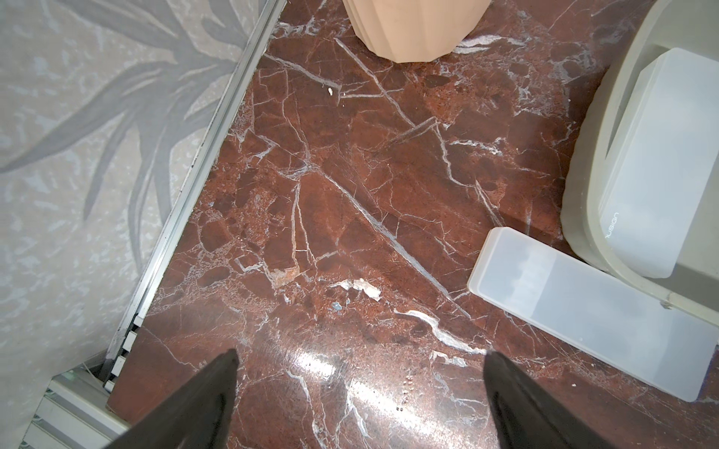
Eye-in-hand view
**Question:** Direction check: does moving the potted plant near <412, 27> to the grey-green storage box near <583, 175> mean going left or right in the image?
**Answer:** right

**Question:** On the screen, to get to the grey-green storage box near <583, 175>, which vertical direction does the potted plant near <412, 27> need to take?
**Answer:** down

